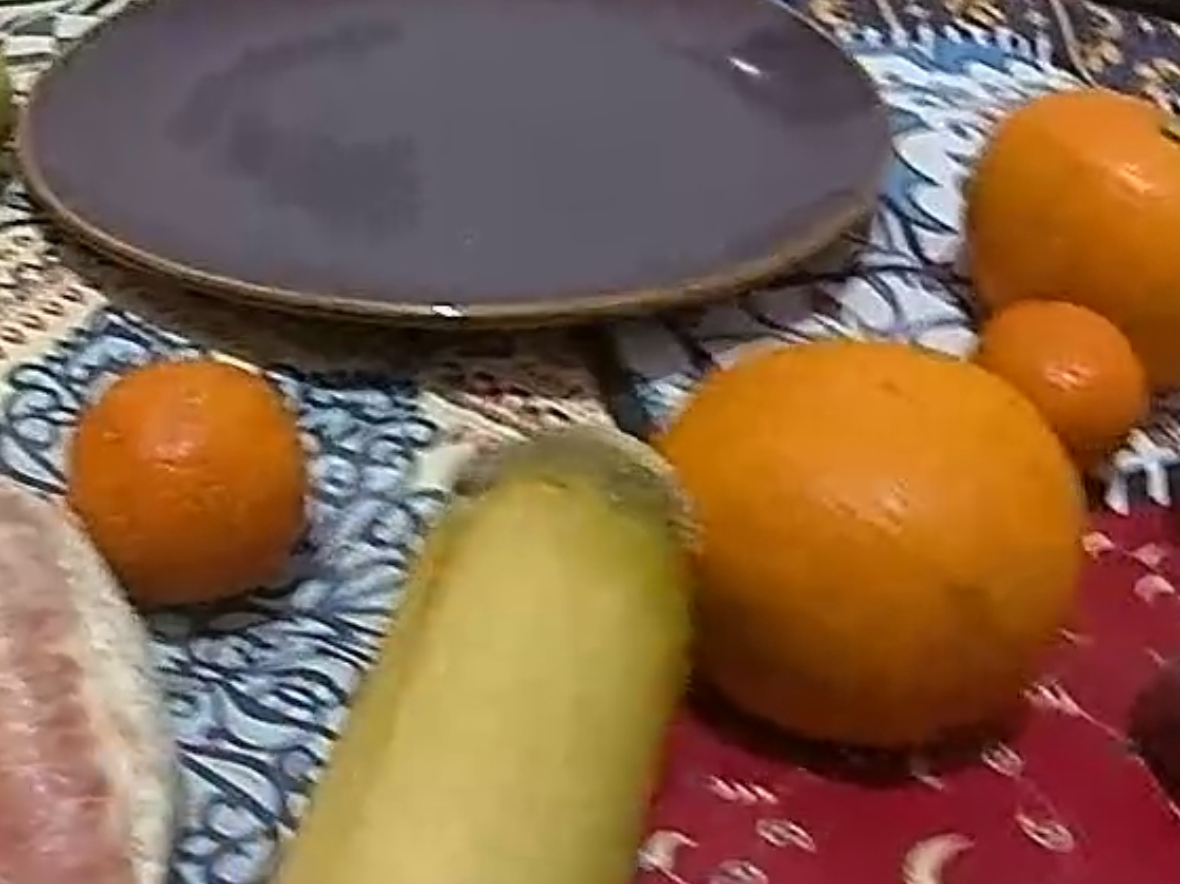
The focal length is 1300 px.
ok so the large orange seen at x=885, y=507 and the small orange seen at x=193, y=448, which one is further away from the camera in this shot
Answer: Farther: the small orange
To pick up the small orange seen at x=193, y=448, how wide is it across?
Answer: It measures about 3.4 centimetres.
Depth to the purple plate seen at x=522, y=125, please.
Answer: I'd say 28.2 centimetres.
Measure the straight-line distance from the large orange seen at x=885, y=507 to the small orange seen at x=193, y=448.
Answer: Approximately 9.3 centimetres.
